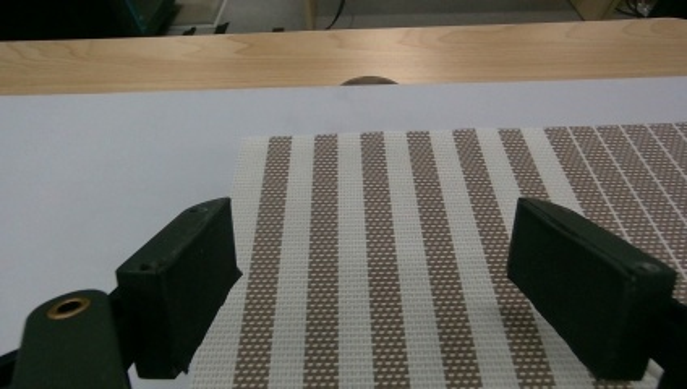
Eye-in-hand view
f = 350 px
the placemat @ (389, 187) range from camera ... 0.156 m
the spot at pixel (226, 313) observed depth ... 0.126 m
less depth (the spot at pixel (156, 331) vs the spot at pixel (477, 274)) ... The spot at pixel (156, 331)
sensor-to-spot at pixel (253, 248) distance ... 0.141 m
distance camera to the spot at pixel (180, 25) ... 1.370 m
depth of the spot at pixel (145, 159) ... 0.172 m
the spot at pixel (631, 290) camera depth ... 0.059 m
